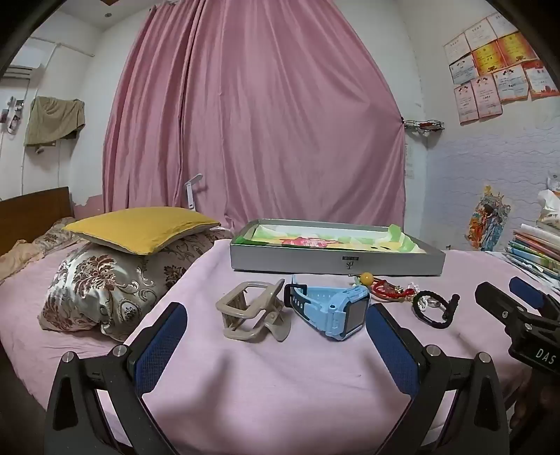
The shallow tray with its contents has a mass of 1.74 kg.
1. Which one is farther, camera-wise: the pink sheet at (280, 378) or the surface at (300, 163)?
surface at (300, 163)
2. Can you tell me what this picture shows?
A pink-covered surface holds a shallow tray, tape-dispenser-like objects, small trinkets and cushions, with a tall pink curtain behind and dark gripper fingers in front.
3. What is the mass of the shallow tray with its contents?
1.74 kg
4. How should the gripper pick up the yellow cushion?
Grip it gently but firmly by an edge, since it is soft and will squash.
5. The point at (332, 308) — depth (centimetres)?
15.9
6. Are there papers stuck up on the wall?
Yes, several sheets of paper are up on the wall at the right.
